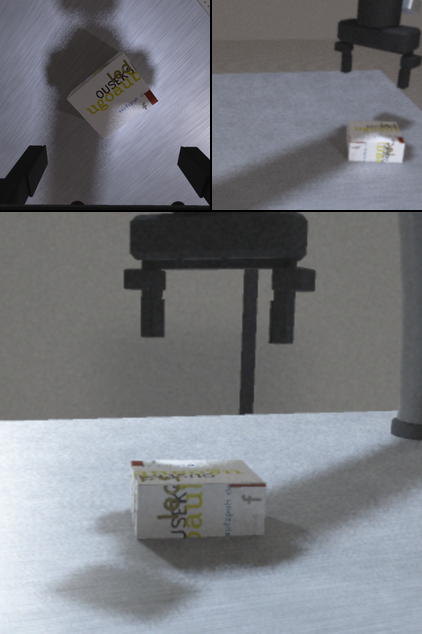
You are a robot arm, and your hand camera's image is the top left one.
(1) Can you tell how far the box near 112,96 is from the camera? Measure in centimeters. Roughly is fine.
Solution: approx. 19 centimeters
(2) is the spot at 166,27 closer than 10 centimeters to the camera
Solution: nope
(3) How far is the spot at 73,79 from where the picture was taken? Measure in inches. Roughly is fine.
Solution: approx. 9 inches
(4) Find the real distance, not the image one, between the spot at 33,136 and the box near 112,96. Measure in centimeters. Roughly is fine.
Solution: approx. 15 centimeters
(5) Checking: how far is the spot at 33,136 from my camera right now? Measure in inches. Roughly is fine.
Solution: approx. 10 inches
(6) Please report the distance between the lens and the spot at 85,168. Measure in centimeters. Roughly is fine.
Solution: approx. 27 centimeters
